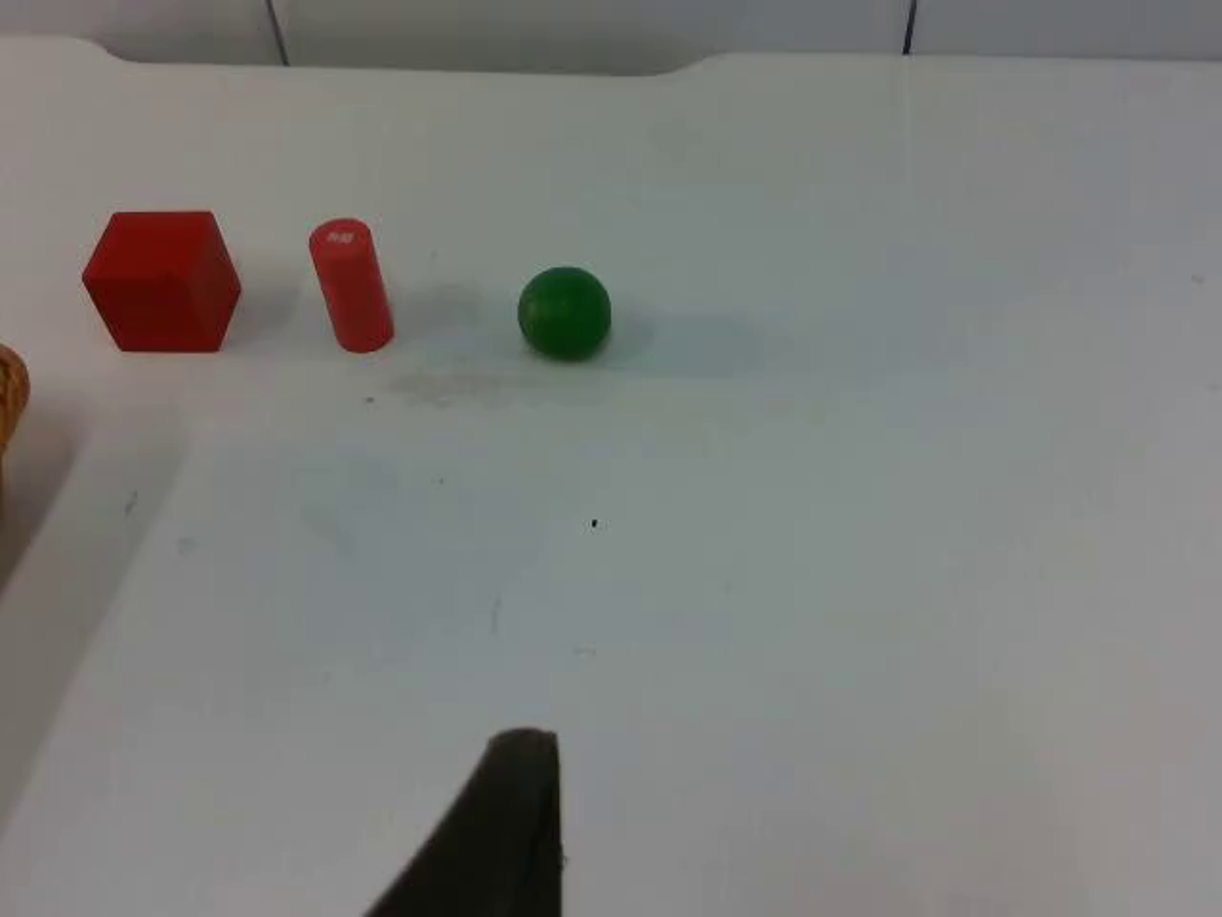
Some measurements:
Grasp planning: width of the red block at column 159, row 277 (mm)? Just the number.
72
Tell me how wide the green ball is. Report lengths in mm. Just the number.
43
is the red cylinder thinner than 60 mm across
Yep.
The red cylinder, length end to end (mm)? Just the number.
65
